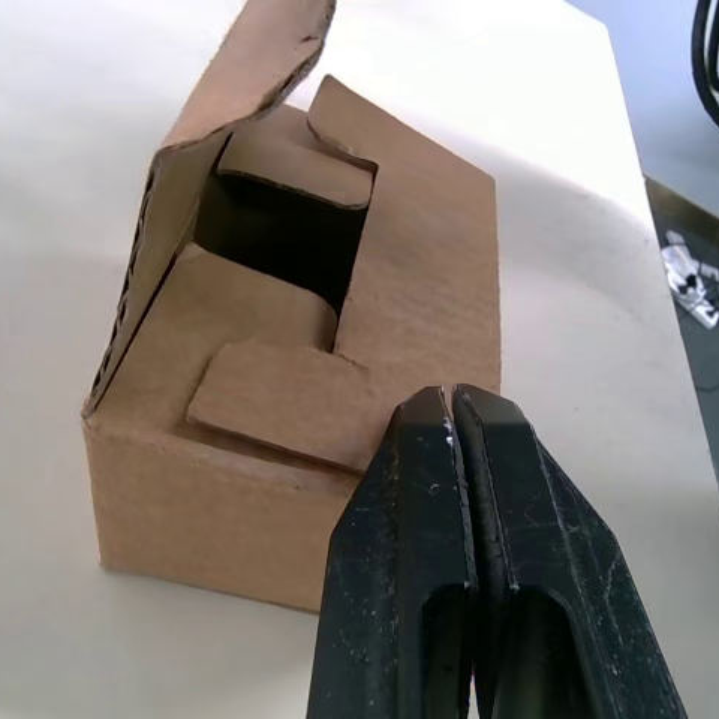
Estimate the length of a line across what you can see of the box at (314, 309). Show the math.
Real size ≈ 12.6 cm
Opposite edges: (237, 593), (371, 105)
Size in pixels = √((371 - 237)² + (593 - 105)²) = 506 px
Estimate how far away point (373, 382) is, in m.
0.103
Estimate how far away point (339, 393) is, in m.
0.098
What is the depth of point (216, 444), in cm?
8.9
